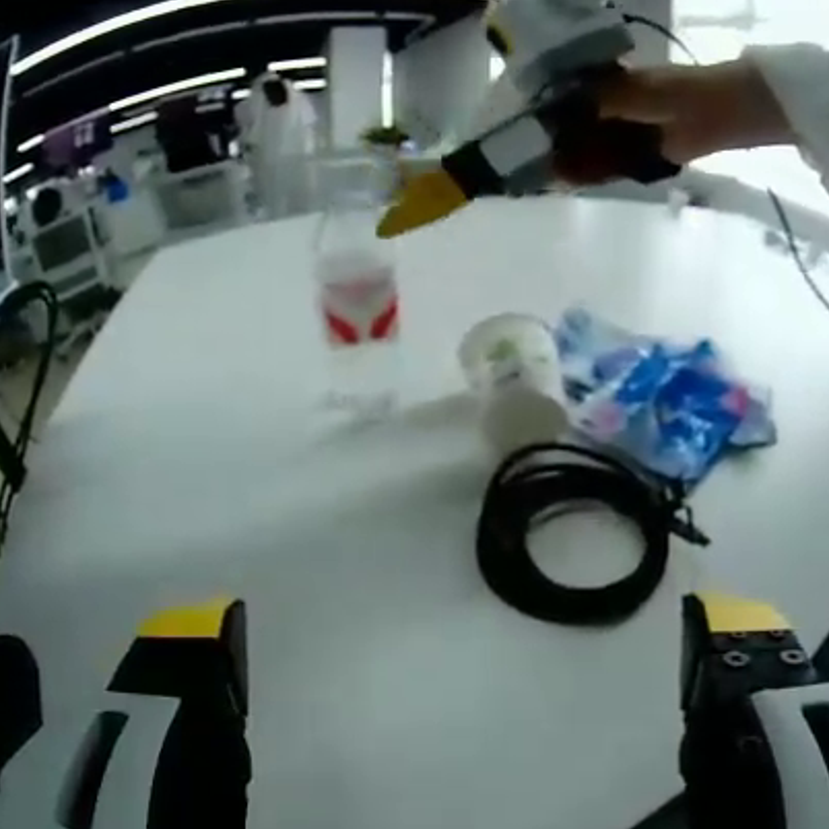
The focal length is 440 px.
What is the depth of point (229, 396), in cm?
33.6
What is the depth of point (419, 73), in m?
4.151
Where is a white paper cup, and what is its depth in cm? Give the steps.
Position in the image: (506, 351)
Edge pixels: (477, 393), (557, 366)
Size in pixels = √((557 − 477)² + (393 − 366)²) = 84 px
Physical size ≈ 5.4 cm
Depth = focal length × physical size ÷ size in pixels = 440 × 5.4 ÷ 84 = 28.3 cm
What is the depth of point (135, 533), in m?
0.218
